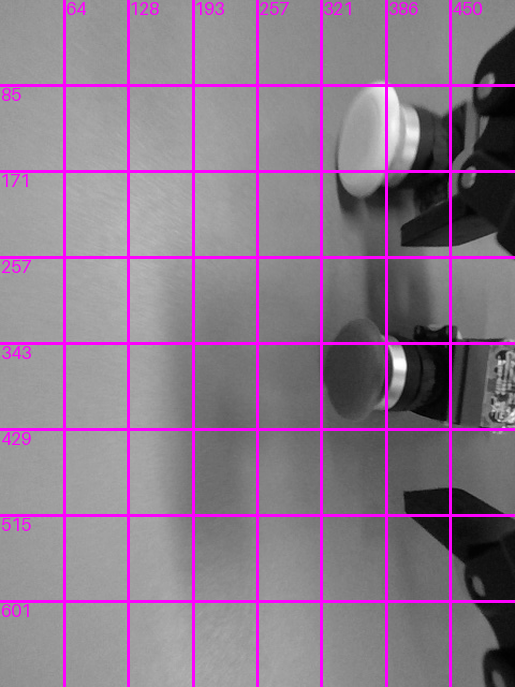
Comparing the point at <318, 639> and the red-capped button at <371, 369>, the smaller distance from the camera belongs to the red-capped button at <371, 369>.
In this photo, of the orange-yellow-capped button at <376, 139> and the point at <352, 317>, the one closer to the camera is the orange-yellow-capped button at <376, 139>.
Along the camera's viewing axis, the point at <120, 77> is 6.2 in out.
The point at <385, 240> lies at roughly 7.1 in from the camera.
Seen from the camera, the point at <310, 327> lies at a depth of 6.9 in.
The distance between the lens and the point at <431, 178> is 6.4 in.
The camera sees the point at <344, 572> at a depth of 7.1 in.
